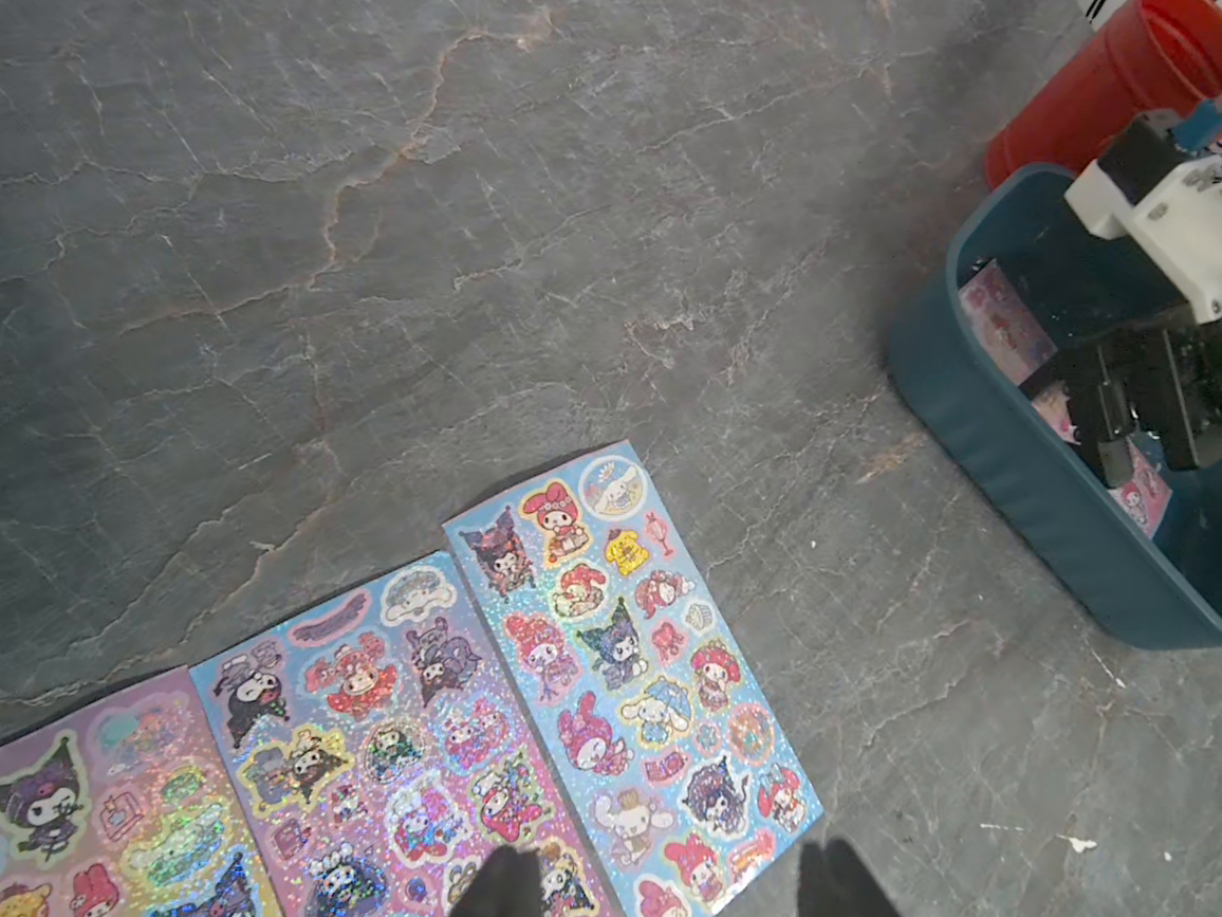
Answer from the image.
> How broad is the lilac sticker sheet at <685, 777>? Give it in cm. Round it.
9
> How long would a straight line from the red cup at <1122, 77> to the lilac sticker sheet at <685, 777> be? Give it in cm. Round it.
41
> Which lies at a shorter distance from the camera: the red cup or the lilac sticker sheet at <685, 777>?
lilac sticker sheet
